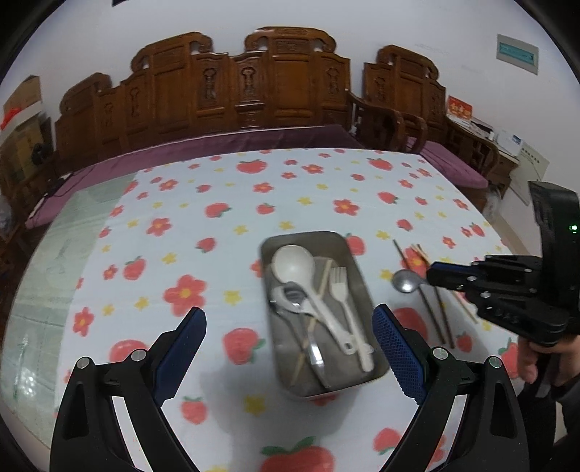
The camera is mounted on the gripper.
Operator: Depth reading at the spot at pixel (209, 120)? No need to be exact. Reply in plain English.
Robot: It's about 105 centimetres away.
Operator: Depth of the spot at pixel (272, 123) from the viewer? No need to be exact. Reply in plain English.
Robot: The spot at pixel (272, 123) sits about 113 centimetres away.
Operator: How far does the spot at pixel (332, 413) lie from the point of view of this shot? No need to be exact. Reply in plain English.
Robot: Roughly 20 centimetres from the viewpoint.
